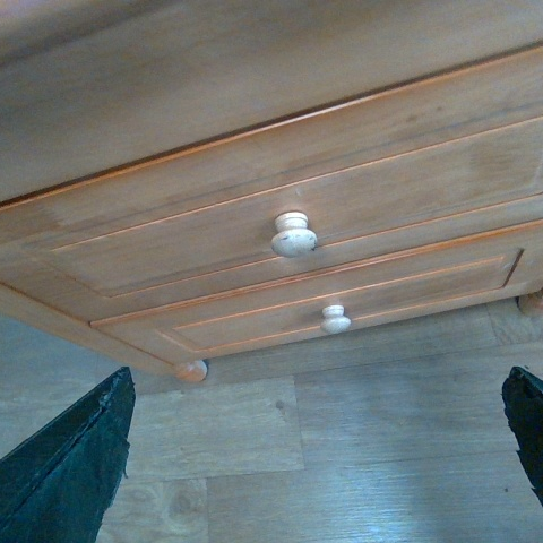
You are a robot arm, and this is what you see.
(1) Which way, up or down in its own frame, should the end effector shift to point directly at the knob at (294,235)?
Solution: down
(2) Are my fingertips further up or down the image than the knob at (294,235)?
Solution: down
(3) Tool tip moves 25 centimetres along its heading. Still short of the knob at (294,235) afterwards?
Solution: no
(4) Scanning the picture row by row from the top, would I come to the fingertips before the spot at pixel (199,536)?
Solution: yes
